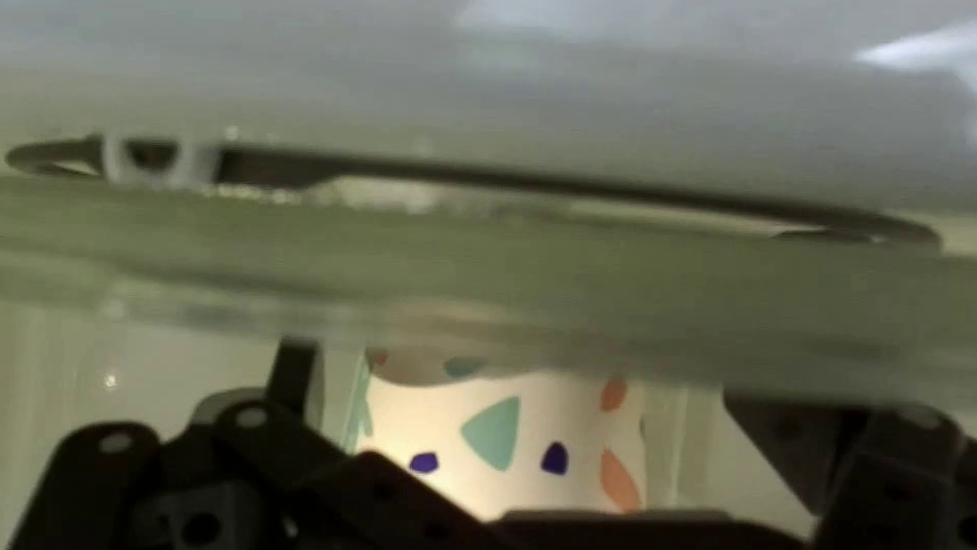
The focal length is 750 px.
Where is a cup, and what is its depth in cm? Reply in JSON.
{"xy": [502, 444], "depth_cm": 14.3}
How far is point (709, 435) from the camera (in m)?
0.327
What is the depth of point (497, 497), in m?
0.142
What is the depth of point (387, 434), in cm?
15.2
